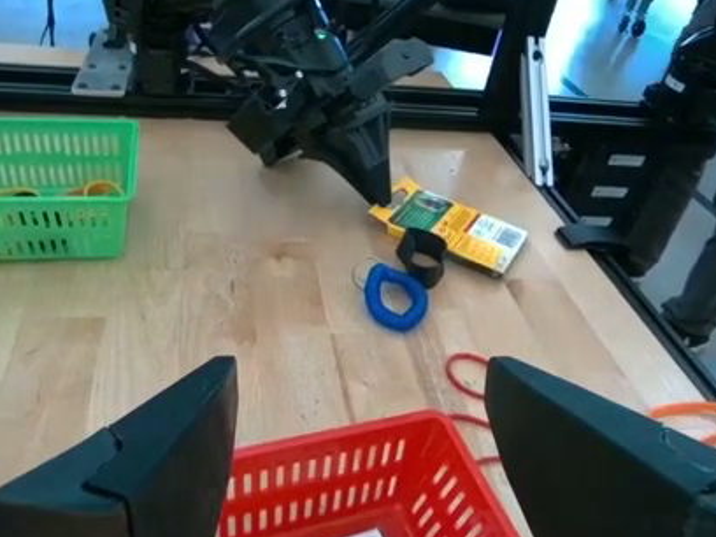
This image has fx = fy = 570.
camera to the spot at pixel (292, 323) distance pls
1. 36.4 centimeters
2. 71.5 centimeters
1.
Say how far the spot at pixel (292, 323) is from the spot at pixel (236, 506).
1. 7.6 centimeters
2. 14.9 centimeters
2.
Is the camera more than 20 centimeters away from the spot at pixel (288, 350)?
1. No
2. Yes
2.
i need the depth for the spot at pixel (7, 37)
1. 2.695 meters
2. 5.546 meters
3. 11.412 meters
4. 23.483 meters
1.
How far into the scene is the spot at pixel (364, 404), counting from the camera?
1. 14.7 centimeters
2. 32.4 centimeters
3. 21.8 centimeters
2.
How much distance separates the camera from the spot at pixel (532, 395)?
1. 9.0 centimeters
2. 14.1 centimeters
1.
